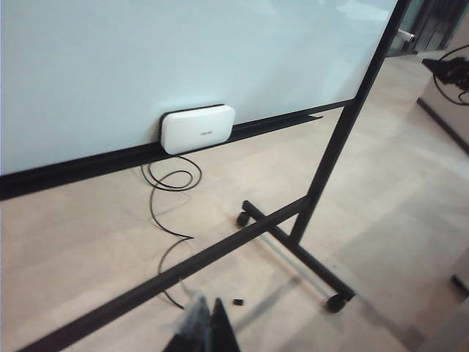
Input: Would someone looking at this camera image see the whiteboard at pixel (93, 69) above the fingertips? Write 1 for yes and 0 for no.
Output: 1.
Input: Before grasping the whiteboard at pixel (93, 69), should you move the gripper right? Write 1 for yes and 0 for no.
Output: 0
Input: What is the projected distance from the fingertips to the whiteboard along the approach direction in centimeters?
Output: 31.9 cm.
